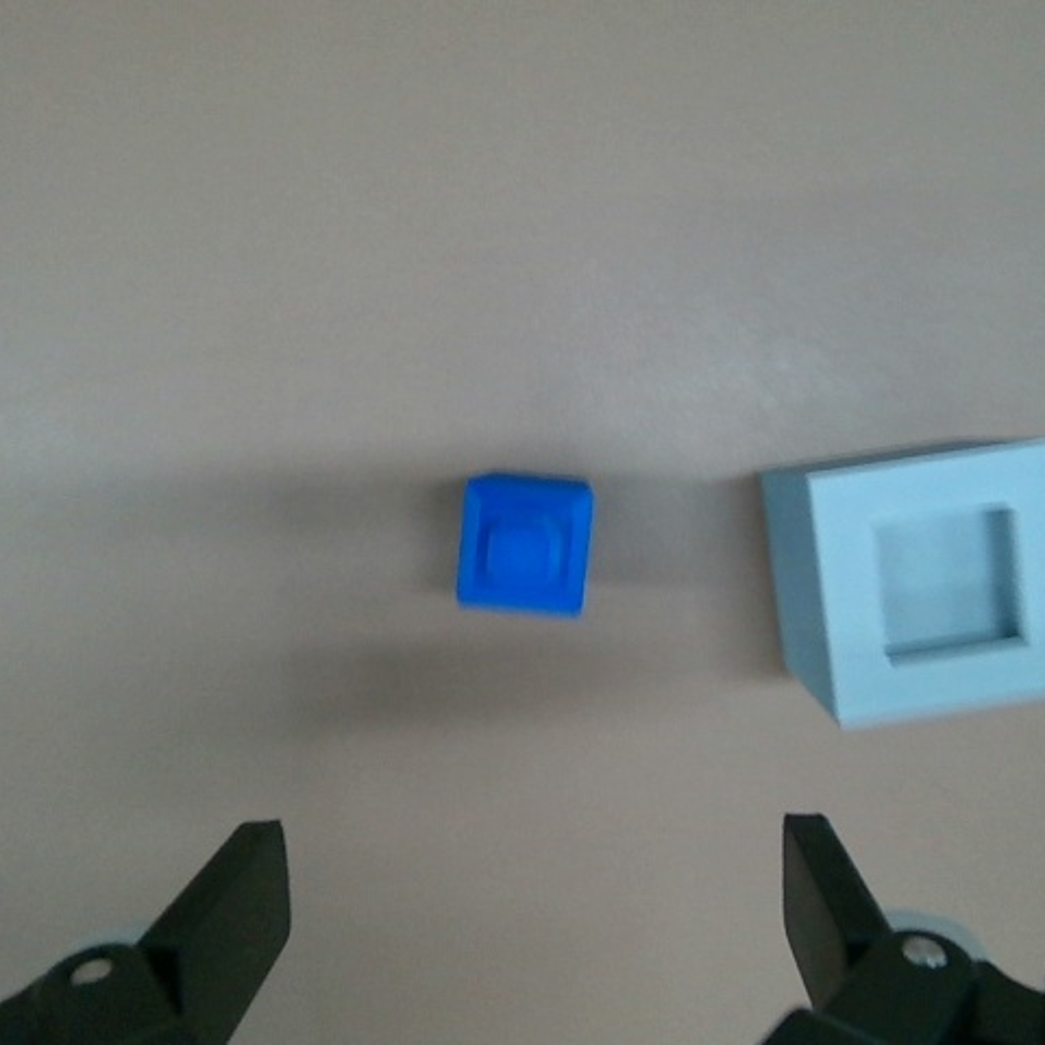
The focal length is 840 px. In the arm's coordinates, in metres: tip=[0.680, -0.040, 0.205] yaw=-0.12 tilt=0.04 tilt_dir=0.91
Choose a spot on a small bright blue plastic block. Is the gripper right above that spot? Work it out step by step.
Small bright blue plastic block: at (525, 532)
Spot straight below the gripper: (566, 600)
Gap right in the picture ≈ -0.012 m
Gap up in the picture ≈ 0.038 m
Picture right, in the arm's axes = (cos(yaw), sin(yaw)) = (cos(-0.12), sin(-0.12)) = (0.993, -0.120)
Picture up, in the arm's axes = (-sin(yaw), cos(yaw)) = (0.120, 0.993)
Move = gap right × picture right + gap up × picture up = -0.012 × (0.993, -0.120) + 0.038 × (0.120, 0.993) = (-0.007, 0.039) m
New position = tip + move = (0.680, -0.040) + (-0.007, 0.039) = (0.673, -0.001) m
Length of the move = √((-0.007)² + 0.039²) = 0.040 m
Lined up (within 0.02 m)? 0.040 ≥ 0.02, so no
